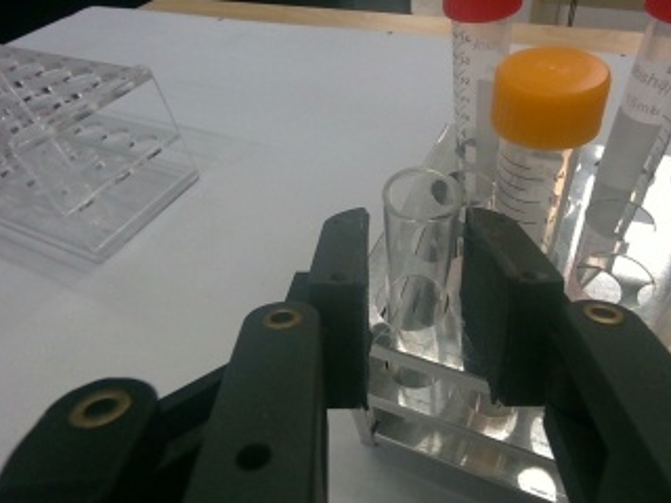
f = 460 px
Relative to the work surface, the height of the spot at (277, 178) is 0.000 metres.
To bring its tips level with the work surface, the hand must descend 0.082 metres.
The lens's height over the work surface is 0.168 metres.
